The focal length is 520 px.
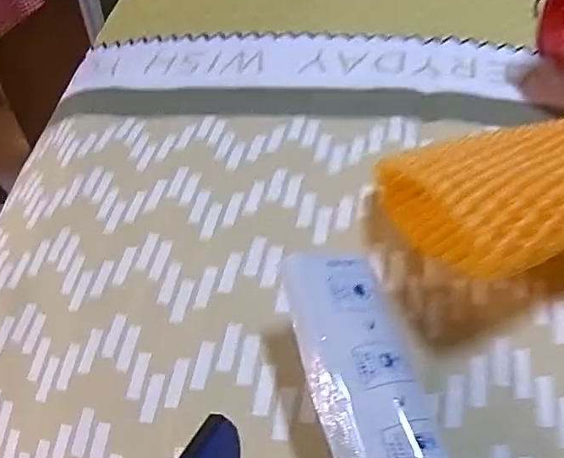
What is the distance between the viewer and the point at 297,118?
0.225 metres

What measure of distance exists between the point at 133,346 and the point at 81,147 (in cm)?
11.5

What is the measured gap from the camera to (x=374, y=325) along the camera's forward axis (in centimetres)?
12.7

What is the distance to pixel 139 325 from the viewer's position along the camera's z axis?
16.8 centimetres

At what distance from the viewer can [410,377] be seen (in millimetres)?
118

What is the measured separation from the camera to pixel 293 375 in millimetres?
150

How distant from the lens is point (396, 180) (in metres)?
0.165

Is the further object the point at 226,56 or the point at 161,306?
the point at 226,56

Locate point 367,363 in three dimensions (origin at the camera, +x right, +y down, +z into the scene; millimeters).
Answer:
(20, 32, 119)

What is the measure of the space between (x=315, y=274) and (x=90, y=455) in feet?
0.291

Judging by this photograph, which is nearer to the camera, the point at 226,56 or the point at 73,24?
the point at 226,56

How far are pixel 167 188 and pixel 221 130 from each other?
3.7cm

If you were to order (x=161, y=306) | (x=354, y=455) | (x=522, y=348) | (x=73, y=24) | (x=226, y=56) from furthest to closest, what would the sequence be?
(x=73, y=24) → (x=226, y=56) → (x=161, y=306) → (x=522, y=348) → (x=354, y=455)

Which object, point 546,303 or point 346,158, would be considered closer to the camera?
point 546,303

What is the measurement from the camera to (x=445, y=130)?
210 millimetres

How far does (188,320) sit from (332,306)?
0.188 ft

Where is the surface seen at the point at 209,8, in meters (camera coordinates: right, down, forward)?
(-0.051, -0.136, 0.303)

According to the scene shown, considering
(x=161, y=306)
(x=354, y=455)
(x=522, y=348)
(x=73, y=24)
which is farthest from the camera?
(x=73, y=24)

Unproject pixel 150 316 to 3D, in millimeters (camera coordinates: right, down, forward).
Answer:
(-45, 28, 170)

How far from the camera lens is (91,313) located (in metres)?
0.174

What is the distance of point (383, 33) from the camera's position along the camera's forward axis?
0.266 m

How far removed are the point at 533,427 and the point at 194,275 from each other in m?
0.120

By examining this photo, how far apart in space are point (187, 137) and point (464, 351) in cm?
14.9
